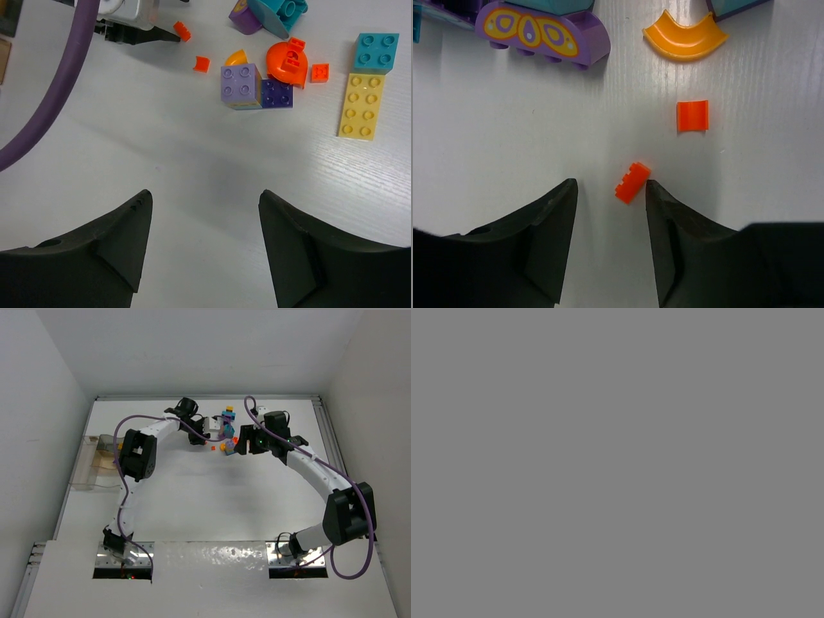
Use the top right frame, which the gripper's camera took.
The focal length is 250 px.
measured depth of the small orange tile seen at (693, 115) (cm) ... 13.8
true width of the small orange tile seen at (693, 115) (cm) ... 1.7
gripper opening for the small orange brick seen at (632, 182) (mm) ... 13
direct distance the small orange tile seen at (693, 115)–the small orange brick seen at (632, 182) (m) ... 0.052
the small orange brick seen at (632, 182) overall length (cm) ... 2.6
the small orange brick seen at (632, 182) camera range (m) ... 0.149
